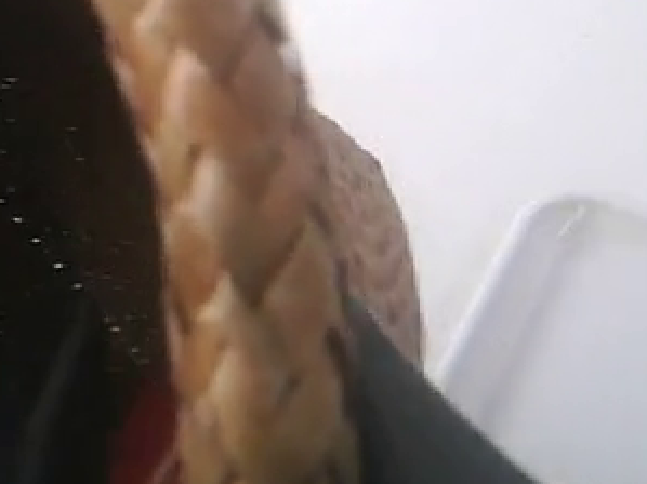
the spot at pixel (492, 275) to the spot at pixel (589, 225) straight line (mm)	54
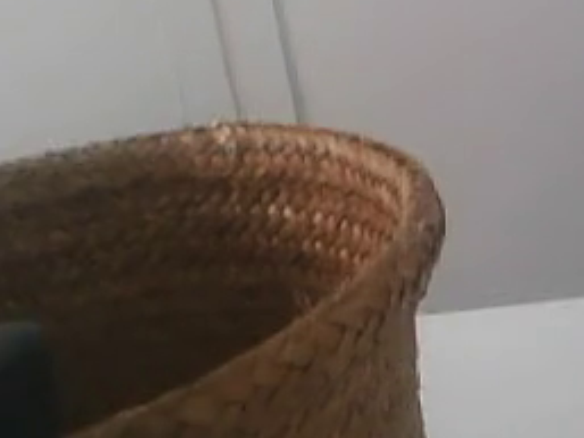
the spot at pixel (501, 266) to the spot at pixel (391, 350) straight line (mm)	1060
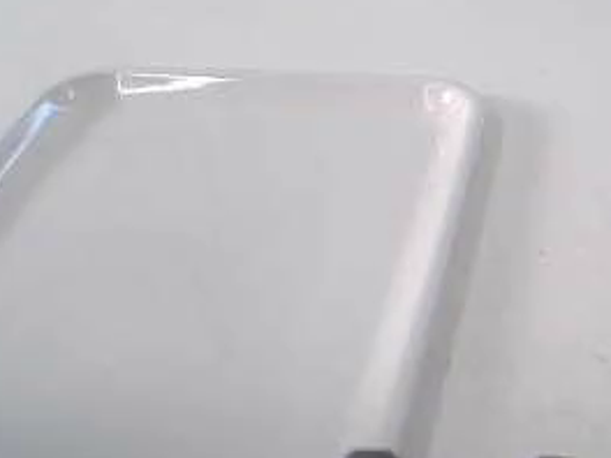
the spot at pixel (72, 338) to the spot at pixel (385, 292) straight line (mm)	107
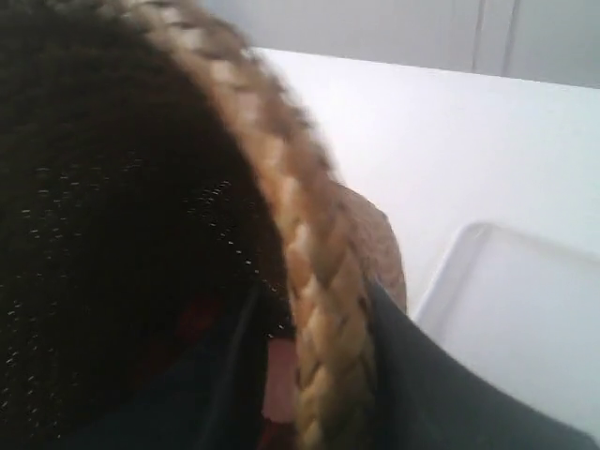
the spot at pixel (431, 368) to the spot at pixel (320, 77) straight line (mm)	760
